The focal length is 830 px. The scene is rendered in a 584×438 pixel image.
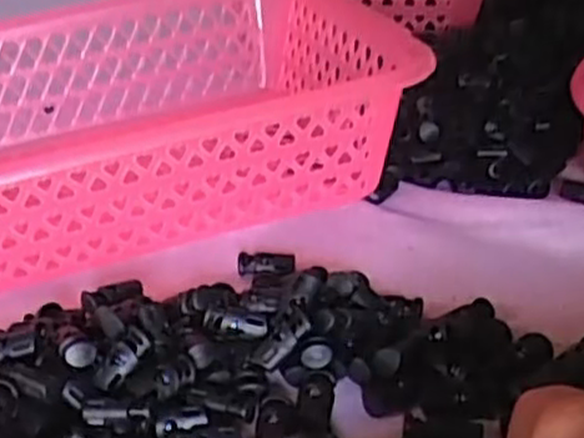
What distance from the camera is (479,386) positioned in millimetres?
324

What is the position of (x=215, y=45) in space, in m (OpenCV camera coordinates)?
(-0.049, -0.111, 0.532)

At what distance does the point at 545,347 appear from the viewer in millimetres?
341

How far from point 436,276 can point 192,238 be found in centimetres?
11.7

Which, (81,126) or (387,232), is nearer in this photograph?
(387,232)

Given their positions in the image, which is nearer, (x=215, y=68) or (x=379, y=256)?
(x=379, y=256)

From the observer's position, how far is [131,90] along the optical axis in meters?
0.519

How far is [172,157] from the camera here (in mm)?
361

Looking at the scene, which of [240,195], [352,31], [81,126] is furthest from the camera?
[81,126]

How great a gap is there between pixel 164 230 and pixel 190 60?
0.566 ft

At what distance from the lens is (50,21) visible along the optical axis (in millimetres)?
495

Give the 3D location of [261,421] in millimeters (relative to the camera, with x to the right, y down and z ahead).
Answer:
(-11, 75, 308)

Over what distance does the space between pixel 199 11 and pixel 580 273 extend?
0.273 meters

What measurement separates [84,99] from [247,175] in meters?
0.173

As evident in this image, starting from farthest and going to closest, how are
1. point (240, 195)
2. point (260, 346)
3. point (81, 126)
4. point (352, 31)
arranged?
point (81, 126), point (352, 31), point (240, 195), point (260, 346)

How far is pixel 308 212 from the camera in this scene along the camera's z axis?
0.420 metres

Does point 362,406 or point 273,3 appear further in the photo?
point 273,3

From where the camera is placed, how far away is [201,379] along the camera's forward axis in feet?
1.072

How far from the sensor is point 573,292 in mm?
380

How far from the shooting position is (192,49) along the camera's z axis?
52.7cm

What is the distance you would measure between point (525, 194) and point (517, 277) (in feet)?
0.212

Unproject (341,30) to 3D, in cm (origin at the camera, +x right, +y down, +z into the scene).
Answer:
(2.6, -10.3, 46.2)

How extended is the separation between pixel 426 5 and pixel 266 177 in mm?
245
